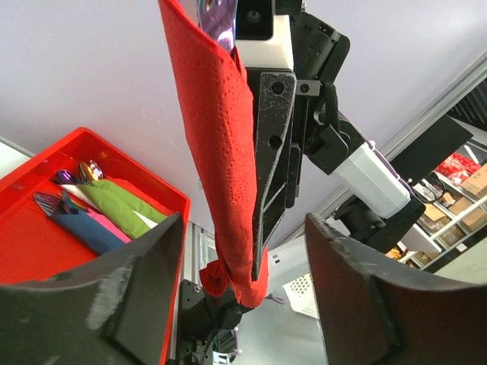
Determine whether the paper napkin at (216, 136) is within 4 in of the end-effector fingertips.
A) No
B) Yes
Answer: B)
